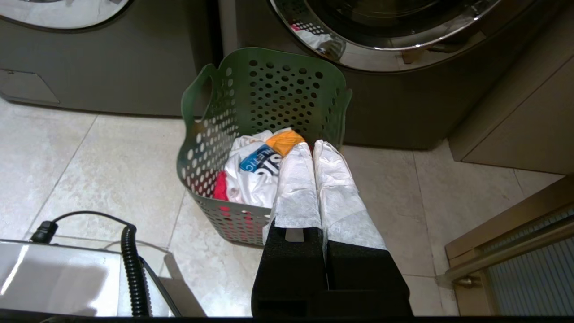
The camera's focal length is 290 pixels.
Prompt: distance from pixel (175, 97) to the basket at (269, 90)? [cm]
Response: Approx. 29.6 centimetres.

Prompt: distance from pixel (534, 53) to pixel (385, 33)? [cm]
Response: Approx. 36.6 centimetres.

Prompt: distance from pixel (461, 29) to pixel (510, 270)? [cm]
Response: Approx. 50.2 centimetres.

Prompt: distance from pixel (63, 106) to pixel (371, 101)? [cm]
Response: Approx. 91.4 centimetres.

Prompt: So how far away from us is the basket at (269, 90) in this picture? [cm]
Response: Approx. 75.1 centimetres.

Prompt: Is pixel (510, 270) or pixel (371, 101) the nearer one?
Response: Pixel (510, 270).

Prompt: Is pixel (534, 53) at less than 100 centimetres from the camera?
Response: Yes.

Prompt: In this image, which is closer: pixel (63, 106) or pixel (385, 33)?
Response: Pixel (385, 33).

